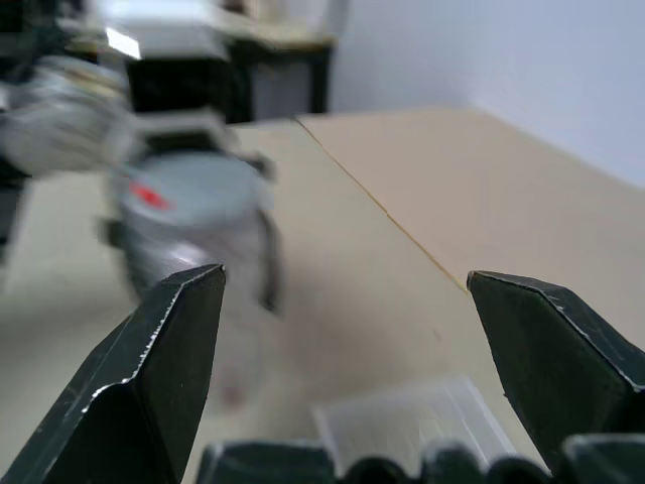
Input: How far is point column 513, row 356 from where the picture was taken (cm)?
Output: About 8.3 cm
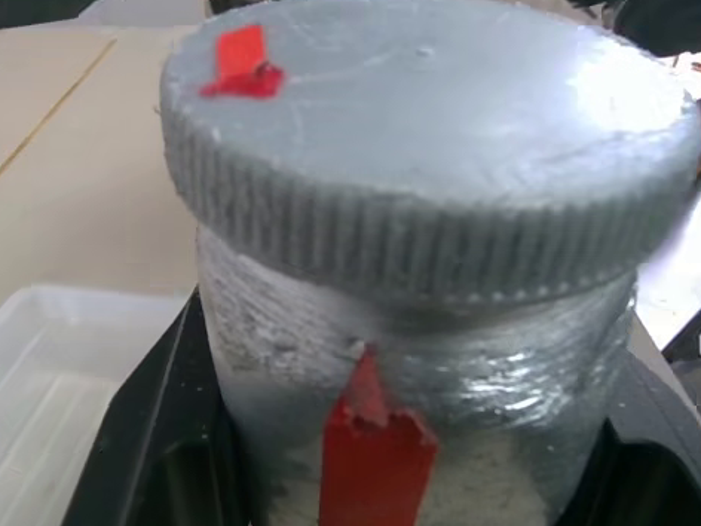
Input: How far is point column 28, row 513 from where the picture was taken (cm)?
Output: About 20.1 cm
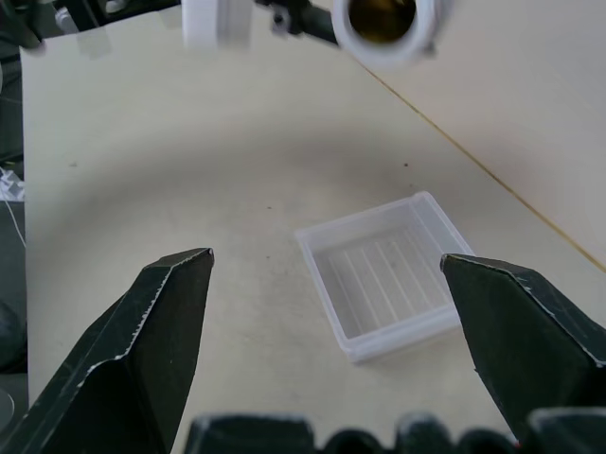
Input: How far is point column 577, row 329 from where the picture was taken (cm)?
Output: About 6.2 cm
